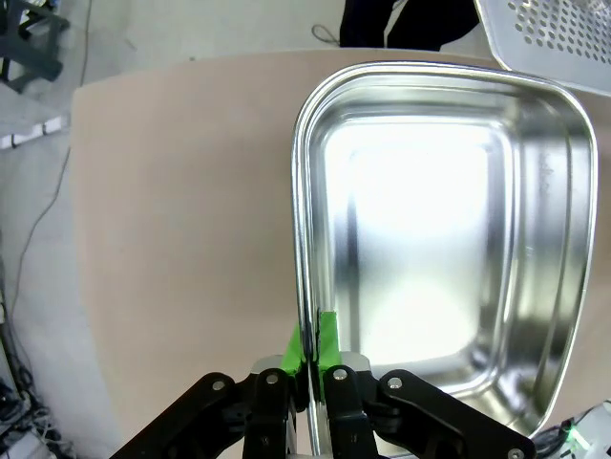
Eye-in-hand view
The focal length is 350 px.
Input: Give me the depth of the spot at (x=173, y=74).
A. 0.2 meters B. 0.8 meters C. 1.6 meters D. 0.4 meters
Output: D
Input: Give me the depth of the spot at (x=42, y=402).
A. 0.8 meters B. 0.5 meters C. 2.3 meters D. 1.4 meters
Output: D
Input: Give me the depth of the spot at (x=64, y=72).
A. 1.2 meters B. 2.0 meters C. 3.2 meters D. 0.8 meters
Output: A
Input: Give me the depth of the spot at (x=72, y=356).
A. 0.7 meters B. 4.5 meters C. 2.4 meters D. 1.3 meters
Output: D
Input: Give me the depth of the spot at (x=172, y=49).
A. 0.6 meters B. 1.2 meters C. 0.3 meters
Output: B
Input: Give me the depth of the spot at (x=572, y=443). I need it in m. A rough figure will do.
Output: 0.6 meters
